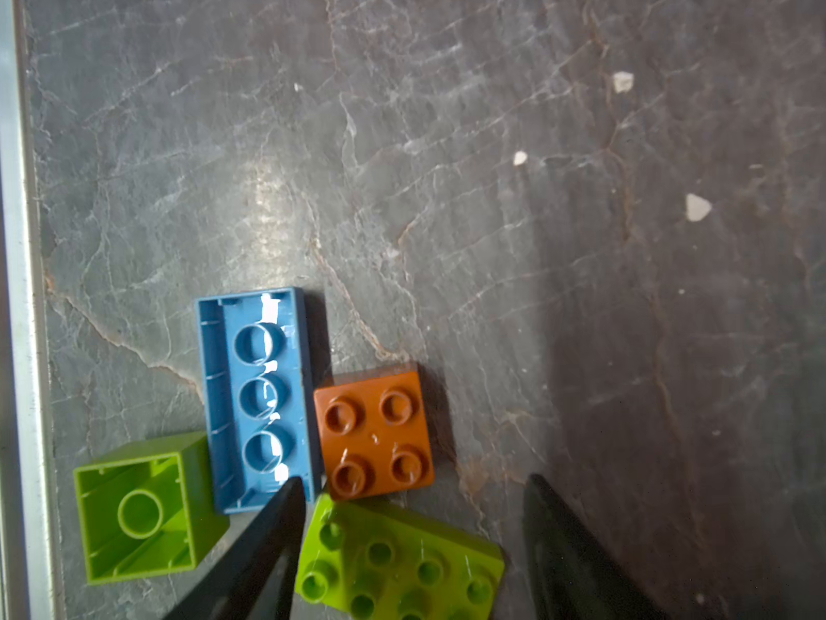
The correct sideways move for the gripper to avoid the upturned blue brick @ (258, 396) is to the right.
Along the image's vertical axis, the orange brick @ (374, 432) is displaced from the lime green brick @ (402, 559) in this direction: up.
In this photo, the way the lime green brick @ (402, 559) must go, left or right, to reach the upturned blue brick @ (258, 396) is left.
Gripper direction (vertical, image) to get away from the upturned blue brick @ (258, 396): down.
